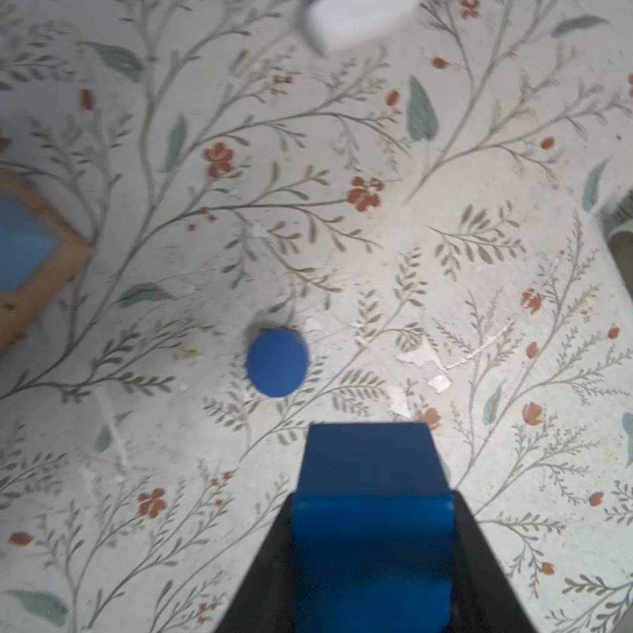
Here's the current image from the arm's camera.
How wide is the dark blue round block seen at (x=278, y=354), so I know how far to open the claw?
1.1 in
From the blue painted wooden cube seen at (x=372, y=503), how far is the dark blue round block seen at (x=278, y=354)?
5.0 in
How far does the camera sit from the dark blue round block seen at (x=278, y=354)?
7.8 in
